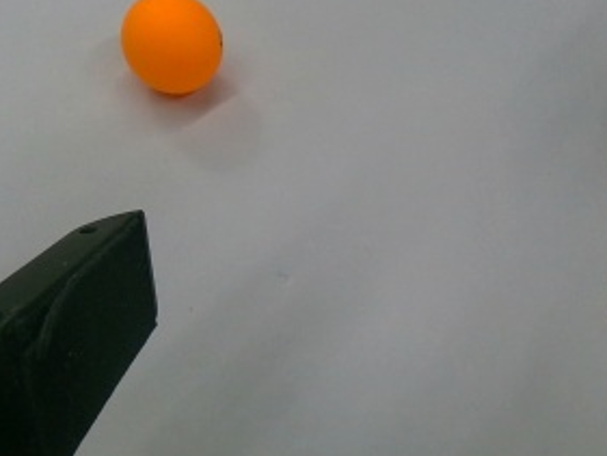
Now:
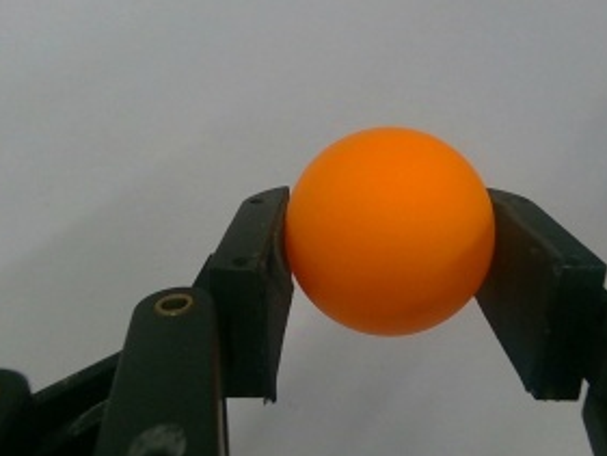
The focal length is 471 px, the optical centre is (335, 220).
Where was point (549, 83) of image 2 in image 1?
[518, 31]
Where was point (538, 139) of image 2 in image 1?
[509, 74]
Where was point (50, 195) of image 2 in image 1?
[67, 98]
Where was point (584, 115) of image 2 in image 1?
[551, 57]
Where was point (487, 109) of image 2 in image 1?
[460, 49]
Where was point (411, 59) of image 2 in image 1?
[391, 8]
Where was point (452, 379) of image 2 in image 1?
[429, 260]
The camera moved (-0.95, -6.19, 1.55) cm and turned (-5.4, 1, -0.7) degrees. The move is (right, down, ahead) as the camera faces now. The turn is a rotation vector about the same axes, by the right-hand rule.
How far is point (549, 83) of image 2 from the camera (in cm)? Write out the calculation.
Match in image 1: (518, 31)
Lens distortion: small
With the camera's turn undone = (518, 31) rotated by (5.4, -1, 0.7) degrees = (519, -19)
Disparity in y = -19 − 83 = -102 px
Pixels from centre = -19 − 220 = -239 px
Depth = (focal length × move down − pixels from centre × move ahead) ÷ disparity = (471 × (-6.19) − (-239) × 1.55) ÷ (-102) = (-2915.49 − (-370.45)) ÷ (-102) = -2545.04 ÷ (-102) = 25.0 cm
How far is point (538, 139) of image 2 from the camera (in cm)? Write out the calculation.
Match in image 1: (509, 74)
Lens distortion: small
With the camera's turn undone = (509, 74) rotated by (5.4, -1, 0.7) degrees = (508, 27)
Disparity in y = 27 − 139 = -112 px
Pixels from centre = 27 − 220 = -193 px
Depth = (focal length × move down − pixels from centre × move ahead) ÷ disparity = (471 × (-6.19) − (-193) × 1.55) ÷ (-112) = (-2915.49 − (-299.15)) ÷ (-112) = -2616.34 ÷ (-112) = 23.4 cm
